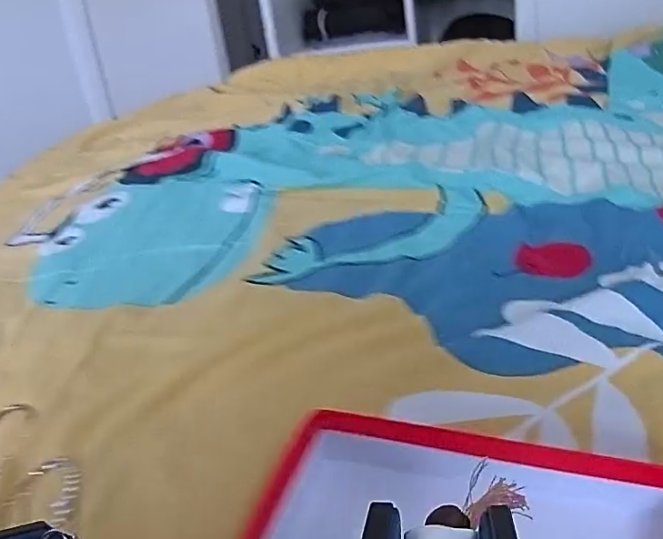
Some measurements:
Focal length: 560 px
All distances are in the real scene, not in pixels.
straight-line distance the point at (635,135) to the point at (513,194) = 9 inches
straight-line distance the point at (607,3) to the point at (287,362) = 52 inches
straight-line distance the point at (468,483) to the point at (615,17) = 54 inches
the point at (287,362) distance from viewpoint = 15 inches
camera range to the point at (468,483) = 10 inches
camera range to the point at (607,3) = 47 inches
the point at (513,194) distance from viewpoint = 20 inches
